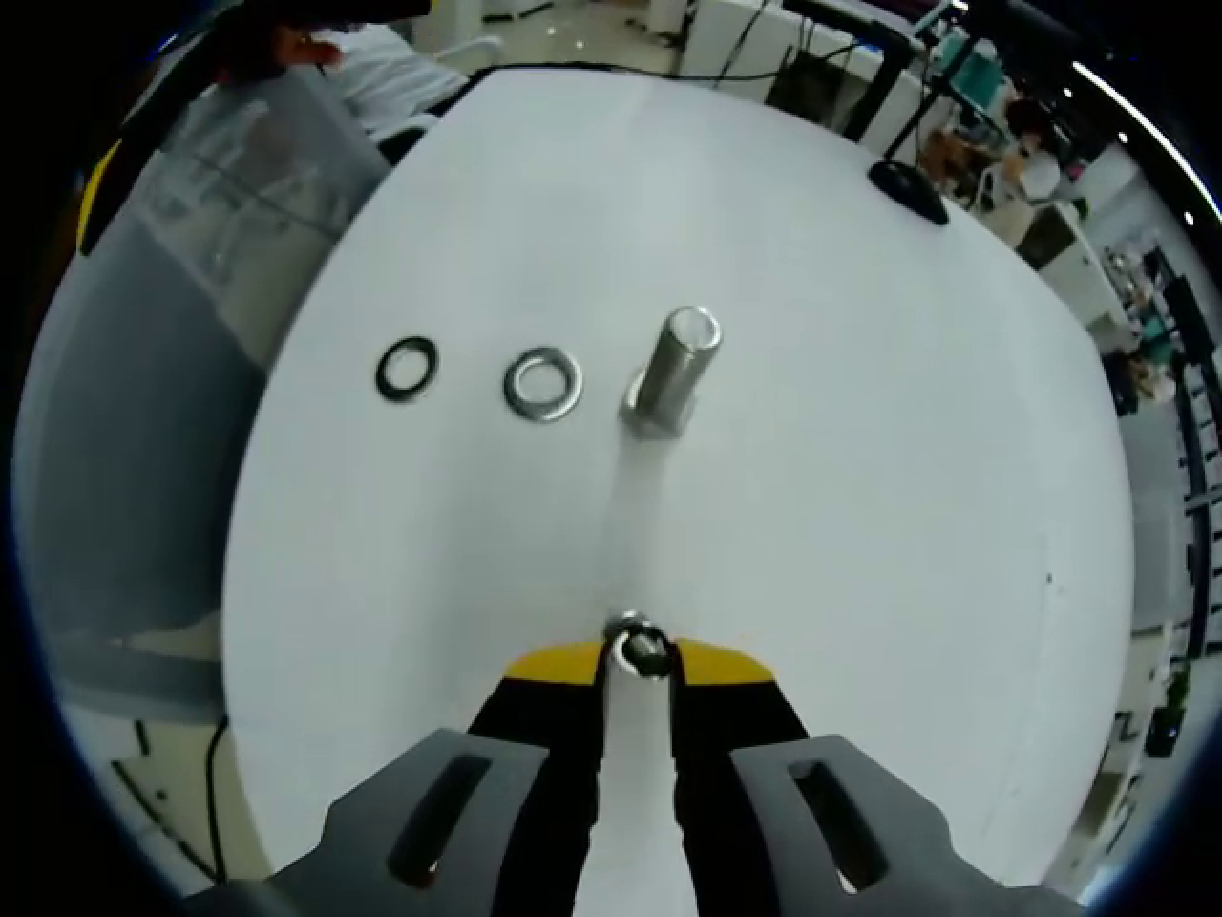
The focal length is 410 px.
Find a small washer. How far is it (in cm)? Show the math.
Position in the image: (541, 411)
Endpoints: (505, 383), (581, 383)
Span in the image = 581 - 505 = 76 px
Actual span: about 3.4 cm
Distance from the camera = focal length * actual span / span in the image = 410 * 3.4 / 76 = 18.3 cm
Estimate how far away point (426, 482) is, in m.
0.157
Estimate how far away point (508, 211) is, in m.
0.200
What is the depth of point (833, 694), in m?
0.153
